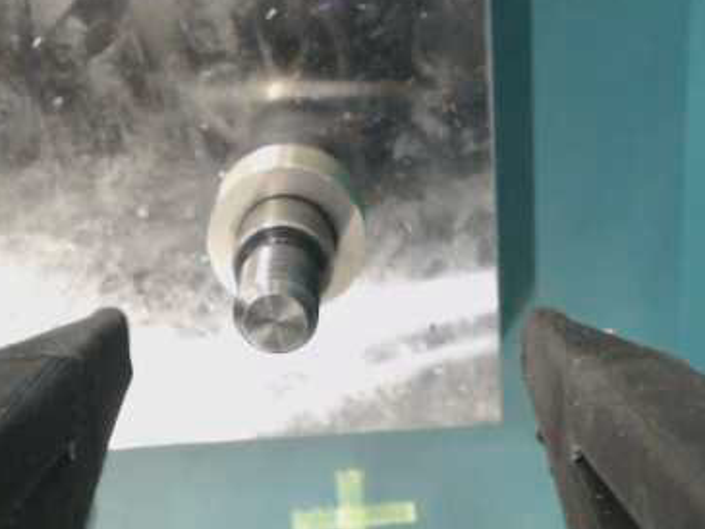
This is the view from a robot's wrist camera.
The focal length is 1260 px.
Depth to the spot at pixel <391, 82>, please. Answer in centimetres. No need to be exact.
21 centimeters
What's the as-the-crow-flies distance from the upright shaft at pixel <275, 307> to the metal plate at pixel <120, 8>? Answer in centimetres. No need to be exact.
7 centimeters
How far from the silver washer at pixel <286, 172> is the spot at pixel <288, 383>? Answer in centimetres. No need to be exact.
5 centimeters
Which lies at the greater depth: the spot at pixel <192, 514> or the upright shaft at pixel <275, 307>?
the spot at pixel <192, 514>
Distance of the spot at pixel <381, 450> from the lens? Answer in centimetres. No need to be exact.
27 centimeters
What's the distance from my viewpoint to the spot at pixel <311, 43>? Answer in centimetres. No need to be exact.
21 centimeters
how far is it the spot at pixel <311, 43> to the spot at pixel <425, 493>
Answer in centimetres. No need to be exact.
11 centimeters
